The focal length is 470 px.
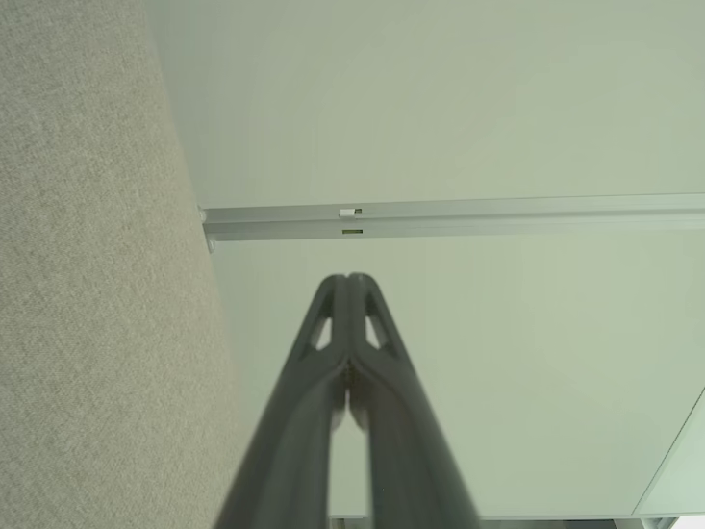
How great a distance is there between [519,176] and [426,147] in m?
0.13

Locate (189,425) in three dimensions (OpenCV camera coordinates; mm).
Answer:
(-122, 122, 350)

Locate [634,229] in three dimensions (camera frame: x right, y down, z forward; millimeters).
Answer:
(405, -50, 687)

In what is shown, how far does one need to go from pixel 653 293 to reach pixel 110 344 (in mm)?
829

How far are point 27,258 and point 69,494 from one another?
0.362 ft

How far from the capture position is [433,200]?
2.262 feet

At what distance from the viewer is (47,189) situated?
0.20 m

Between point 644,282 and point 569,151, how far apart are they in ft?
0.99

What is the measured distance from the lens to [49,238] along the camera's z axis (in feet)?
0.65

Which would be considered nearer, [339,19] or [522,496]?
[339,19]

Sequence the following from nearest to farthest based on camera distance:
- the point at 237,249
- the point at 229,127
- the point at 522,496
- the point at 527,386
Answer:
1. the point at 229,127
2. the point at 237,249
3. the point at 527,386
4. the point at 522,496

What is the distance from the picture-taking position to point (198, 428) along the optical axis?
36.6 centimetres

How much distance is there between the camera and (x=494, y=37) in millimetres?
546

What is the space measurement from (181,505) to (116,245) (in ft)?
0.64

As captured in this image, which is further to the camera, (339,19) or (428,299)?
(428,299)

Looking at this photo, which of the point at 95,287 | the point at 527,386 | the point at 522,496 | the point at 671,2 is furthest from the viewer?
the point at 522,496

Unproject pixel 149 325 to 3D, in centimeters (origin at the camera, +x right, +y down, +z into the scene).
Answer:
(-12.8, 3.9, 29.2)

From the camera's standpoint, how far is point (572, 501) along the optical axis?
3.871ft

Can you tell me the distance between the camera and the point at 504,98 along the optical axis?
1.932ft

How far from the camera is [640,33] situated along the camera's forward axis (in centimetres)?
52.4

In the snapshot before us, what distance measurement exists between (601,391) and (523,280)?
1.125ft

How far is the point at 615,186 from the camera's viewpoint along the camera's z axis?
0.65 m

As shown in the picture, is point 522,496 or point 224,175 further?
point 522,496
